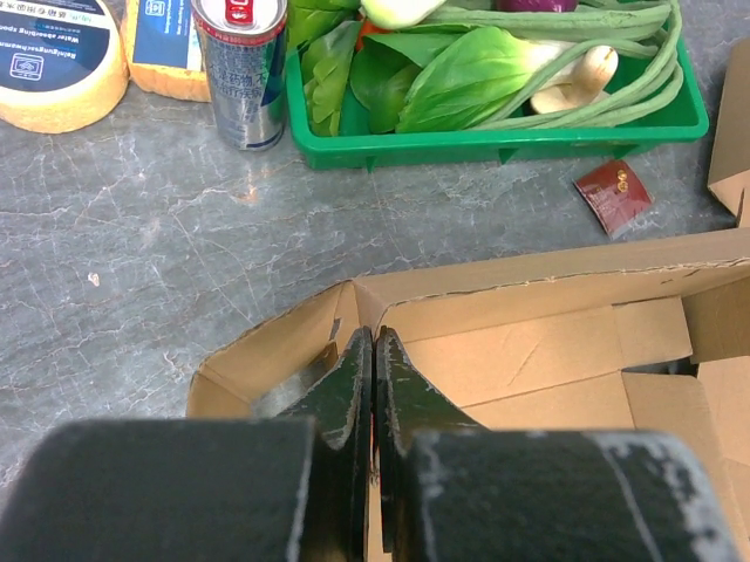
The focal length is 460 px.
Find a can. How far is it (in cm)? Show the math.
Location: (240, 59)
Edges: (208, 75), (283, 75)
Apparent size = 283 - 208 = 75 px
Real size ≈ 4.7 cm
Distance from the camera = focal length · real size / apparent size = 460 · 4.7 / 75 = 28.8 cm
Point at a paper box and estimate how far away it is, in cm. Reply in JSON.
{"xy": [527, 351], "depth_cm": 37.6}
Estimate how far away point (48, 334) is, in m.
0.314
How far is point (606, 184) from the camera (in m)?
0.441
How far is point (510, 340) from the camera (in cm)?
37.4
